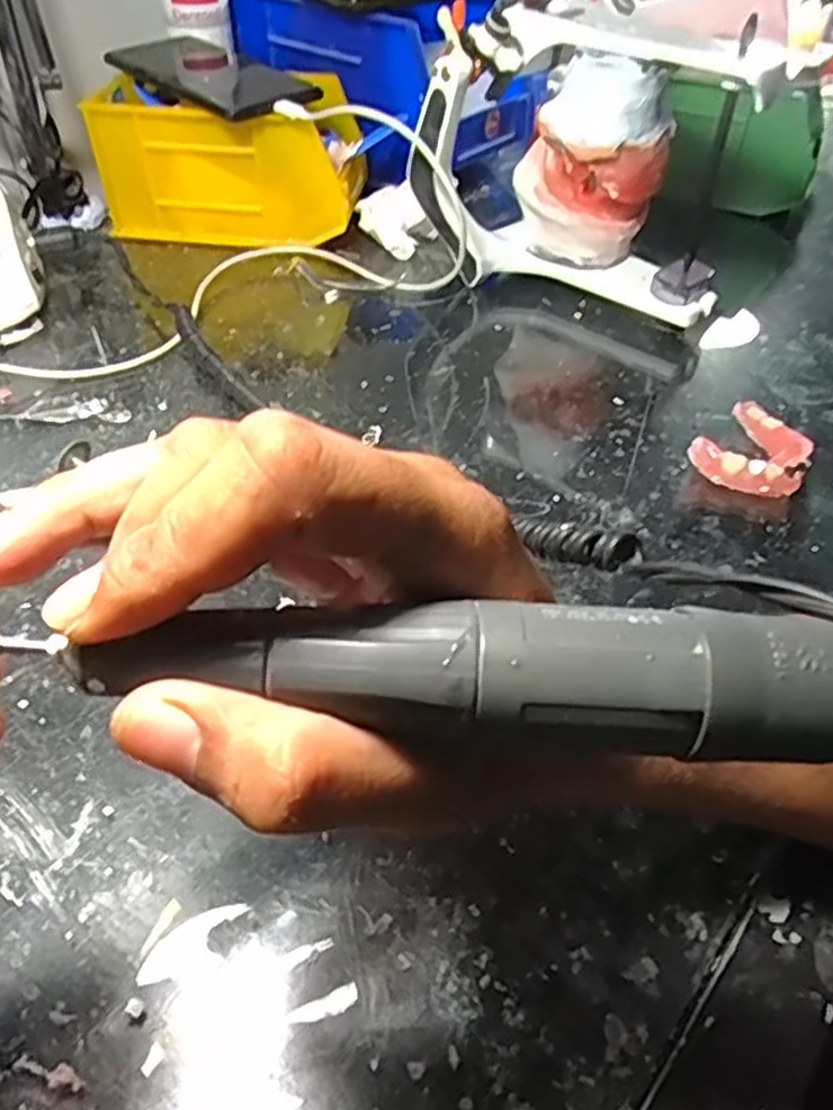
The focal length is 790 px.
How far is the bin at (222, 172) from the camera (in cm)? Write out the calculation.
Opposite edges: (79, 110), (365, 184)
Real size ≈ 21.0 cm
Size in pixels = √((365 - 79)² + (184 - 110)²) = 295 px
Depth = focal length · real size / size in pixels = 790 · 21.0 / 295 = 56.2 cm
